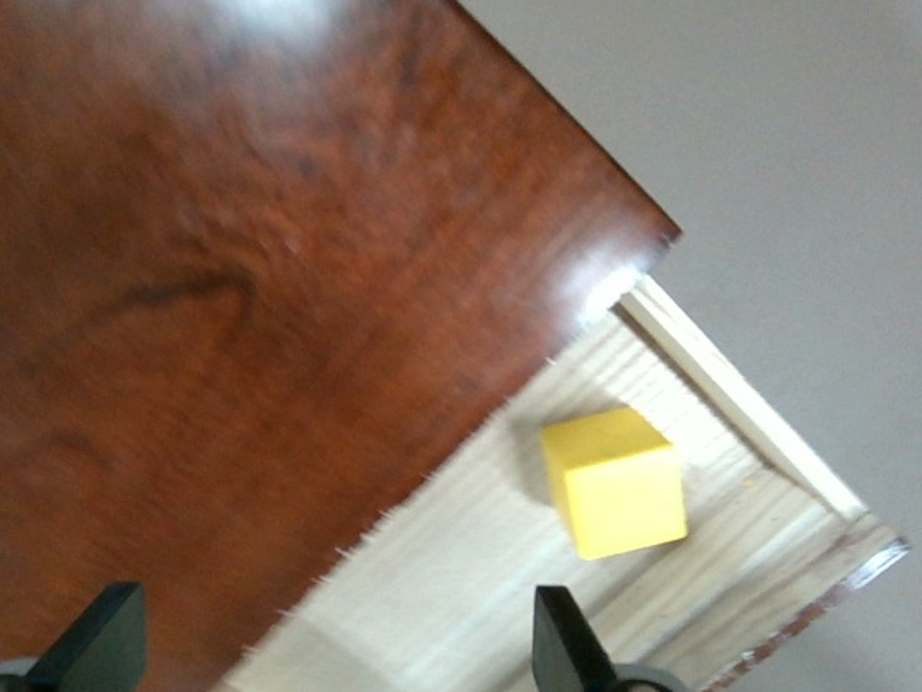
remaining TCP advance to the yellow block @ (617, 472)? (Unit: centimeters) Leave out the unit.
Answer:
13.0
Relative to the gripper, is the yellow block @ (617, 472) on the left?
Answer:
no
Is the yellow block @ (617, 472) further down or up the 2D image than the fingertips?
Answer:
up
